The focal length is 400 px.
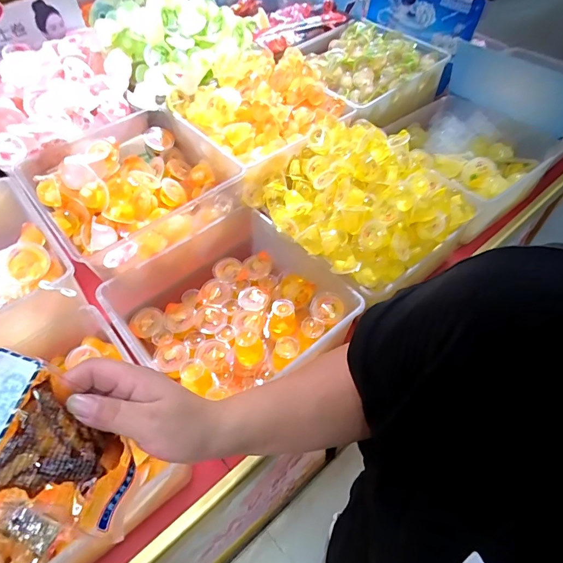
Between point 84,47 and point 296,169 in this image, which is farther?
point 84,47

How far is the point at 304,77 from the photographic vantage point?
2.759 ft

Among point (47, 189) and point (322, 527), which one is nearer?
point (47, 189)

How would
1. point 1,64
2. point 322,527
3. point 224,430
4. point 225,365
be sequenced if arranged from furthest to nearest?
point 322,527 → point 1,64 → point 225,365 → point 224,430

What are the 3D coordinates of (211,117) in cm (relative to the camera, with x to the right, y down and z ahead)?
(-13.6, -32.1, 79.1)

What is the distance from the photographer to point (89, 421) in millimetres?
253

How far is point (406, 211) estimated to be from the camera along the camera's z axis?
63.4 cm

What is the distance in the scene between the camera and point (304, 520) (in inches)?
45.18

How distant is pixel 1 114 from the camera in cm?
77.0

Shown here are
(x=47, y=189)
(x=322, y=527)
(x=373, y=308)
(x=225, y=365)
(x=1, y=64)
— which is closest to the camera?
(x=373, y=308)

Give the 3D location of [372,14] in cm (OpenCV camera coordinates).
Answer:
(23.8, -69.3, 104.5)

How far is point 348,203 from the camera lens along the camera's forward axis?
2.169 feet

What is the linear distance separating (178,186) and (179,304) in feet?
0.774

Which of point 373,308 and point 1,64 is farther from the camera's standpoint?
point 1,64

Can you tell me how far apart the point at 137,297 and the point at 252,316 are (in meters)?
0.201

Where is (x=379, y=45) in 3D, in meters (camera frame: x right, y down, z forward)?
(0.230, -0.551, 0.938)

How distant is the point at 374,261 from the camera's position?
611 millimetres

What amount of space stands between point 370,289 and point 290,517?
859mm

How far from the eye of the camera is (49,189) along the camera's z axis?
691 millimetres

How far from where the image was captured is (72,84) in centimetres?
82.3

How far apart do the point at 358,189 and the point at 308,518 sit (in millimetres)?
967

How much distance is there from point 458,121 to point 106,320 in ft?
2.817

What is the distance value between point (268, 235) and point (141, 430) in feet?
1.661
